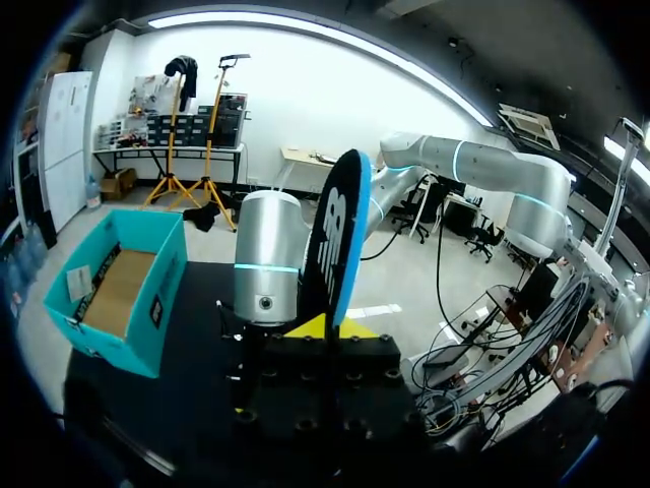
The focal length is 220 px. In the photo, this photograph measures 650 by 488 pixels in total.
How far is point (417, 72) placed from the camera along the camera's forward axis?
226.8 centimetres

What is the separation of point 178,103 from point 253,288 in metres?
2.591

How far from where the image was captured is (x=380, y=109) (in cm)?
272.9

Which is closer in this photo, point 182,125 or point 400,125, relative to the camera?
point 182,125

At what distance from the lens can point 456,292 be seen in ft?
7.315

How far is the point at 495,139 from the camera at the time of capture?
359.3cm

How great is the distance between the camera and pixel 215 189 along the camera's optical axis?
91.48 inches

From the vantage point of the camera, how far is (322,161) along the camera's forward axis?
2.556m

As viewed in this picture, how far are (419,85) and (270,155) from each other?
105.39 inches

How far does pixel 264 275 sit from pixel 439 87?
3873 millimetres

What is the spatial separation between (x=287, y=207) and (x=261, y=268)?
0.308 feet

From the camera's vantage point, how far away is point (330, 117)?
262.9cm

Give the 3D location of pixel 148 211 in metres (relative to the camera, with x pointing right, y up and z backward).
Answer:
(-0.513, 0.078, -0.442)

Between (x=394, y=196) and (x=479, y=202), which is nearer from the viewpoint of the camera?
(x=394, y=196)

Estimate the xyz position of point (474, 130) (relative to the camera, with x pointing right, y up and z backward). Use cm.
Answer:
(316.7, 237.4, -342.7)

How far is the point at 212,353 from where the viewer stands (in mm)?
360

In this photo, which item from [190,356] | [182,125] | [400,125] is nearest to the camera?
[190,356]

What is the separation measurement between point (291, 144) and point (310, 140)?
0.855 ft

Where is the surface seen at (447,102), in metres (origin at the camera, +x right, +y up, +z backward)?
(2.170, 2.530, -2.902)

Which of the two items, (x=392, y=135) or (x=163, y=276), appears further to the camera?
(x=392, y=135)

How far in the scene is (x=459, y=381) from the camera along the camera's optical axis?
89.3 cm

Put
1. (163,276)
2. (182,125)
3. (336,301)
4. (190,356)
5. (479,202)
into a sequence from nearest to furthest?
(336,301), (190,356), (163,276), (182,125), (479,202)

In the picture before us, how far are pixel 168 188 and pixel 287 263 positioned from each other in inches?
105.82
